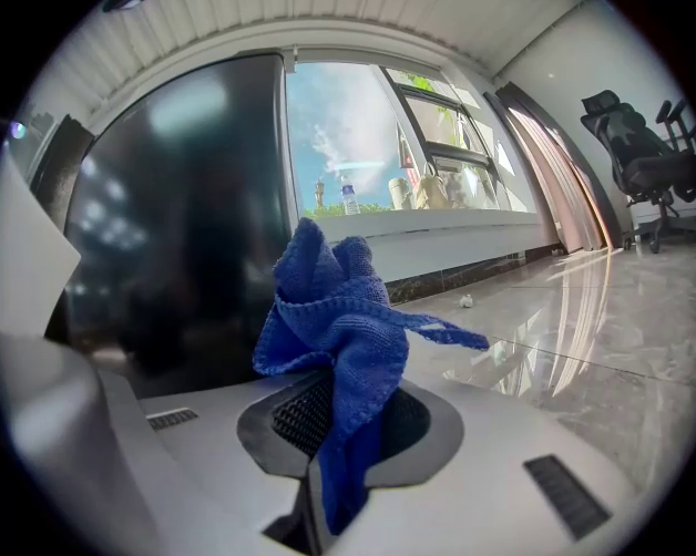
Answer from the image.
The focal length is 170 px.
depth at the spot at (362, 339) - 7.9 cm
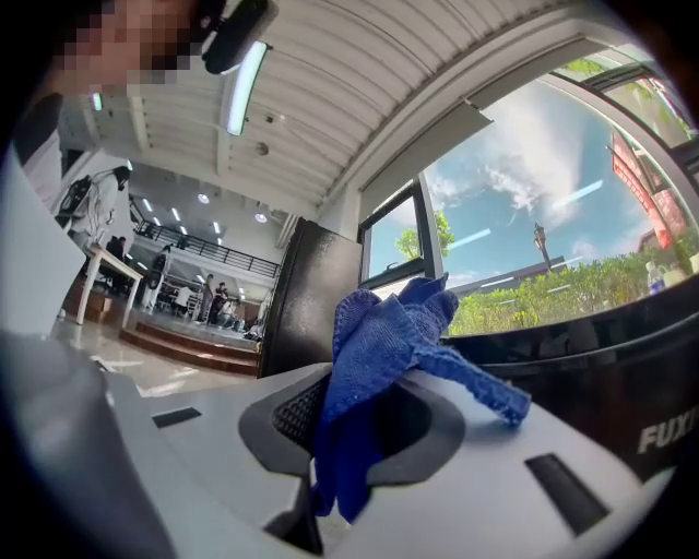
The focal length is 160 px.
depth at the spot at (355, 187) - 223.5 cm
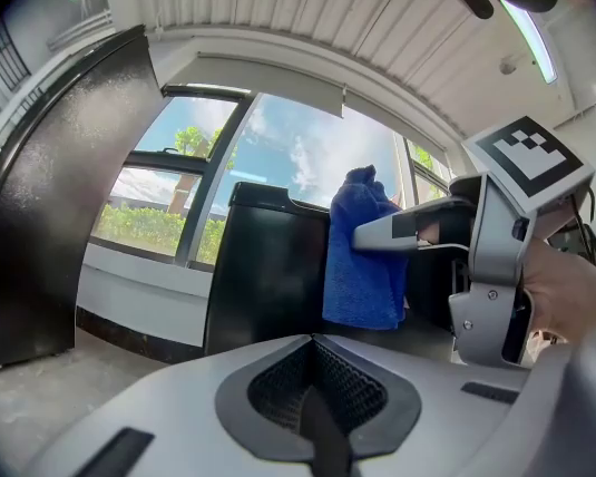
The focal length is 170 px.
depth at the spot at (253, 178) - 109.3 cm
